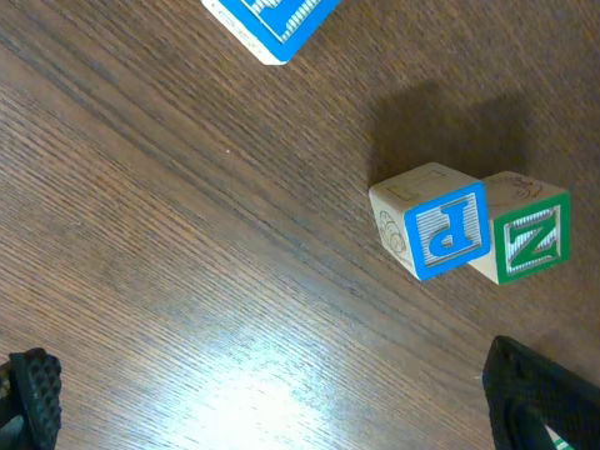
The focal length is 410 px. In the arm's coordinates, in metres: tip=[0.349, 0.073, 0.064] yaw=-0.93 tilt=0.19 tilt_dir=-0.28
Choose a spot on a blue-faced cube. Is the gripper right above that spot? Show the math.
Blue-faced cube: pixel (429, 201)
Going straight down, the gripper lands at: (229, 247)
Gap right in the image ≈ 0.066 m
Gap up in the image ≈ 0.026 m
Image right, in the arm's axes = (cos(yaw), sin(yaw)) = (cos(-0.93), sin(-0.93)) = (0.598, -0.802)
Image up, in the arm's axes = (-sin(yaw), cos(yaw)) = (0.802, 0.598)
Move = gap right × image right + gap up × image up = 0.066 × (0.598, -0.802) + 0.026 × (0.802, 0.598) = (0.060, -0.037) m
Target = tip + move = (0.349, 0.073) + (0.060, -0.037) = (0.409, 0.036) m
Distance to move = √(0.060² + (-0.037)²) = 0.070 m
Lined up (within 0.02 m)? 0.070 ≥ 0.02, so no
